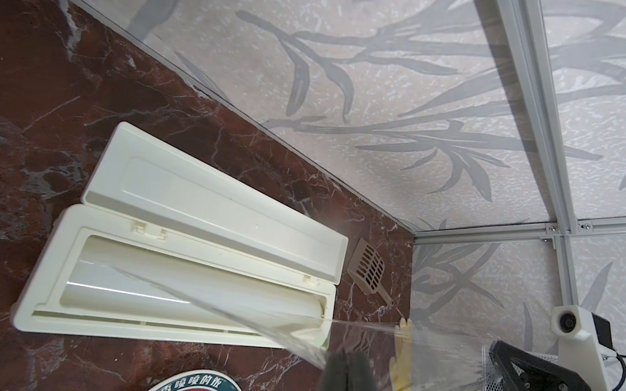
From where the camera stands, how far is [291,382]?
0.486 m

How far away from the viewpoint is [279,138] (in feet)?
1.826

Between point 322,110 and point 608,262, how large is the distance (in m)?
0.702

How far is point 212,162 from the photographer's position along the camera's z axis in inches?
17.33

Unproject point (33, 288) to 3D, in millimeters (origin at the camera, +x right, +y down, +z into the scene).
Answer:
(-204, 65, 245)

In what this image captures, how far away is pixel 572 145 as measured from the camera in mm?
424

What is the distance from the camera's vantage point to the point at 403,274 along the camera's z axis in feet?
2.614

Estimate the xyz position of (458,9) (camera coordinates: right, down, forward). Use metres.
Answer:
(0.149, -0.177, 0.288)

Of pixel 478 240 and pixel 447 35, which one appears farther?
pixel 478 240

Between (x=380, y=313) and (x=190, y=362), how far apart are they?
441mm

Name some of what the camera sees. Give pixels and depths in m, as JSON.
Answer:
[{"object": "open cream dispenser box", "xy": [181, 271], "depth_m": 0.334}]

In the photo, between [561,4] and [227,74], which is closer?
[561,4]

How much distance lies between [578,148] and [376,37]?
0.375 m

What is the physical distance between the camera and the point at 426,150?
0.518 meters

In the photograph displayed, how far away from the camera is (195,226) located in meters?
0.335

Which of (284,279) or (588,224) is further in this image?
(588,224)

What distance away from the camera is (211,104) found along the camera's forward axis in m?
0.451

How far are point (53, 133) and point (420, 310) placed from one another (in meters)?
0.861
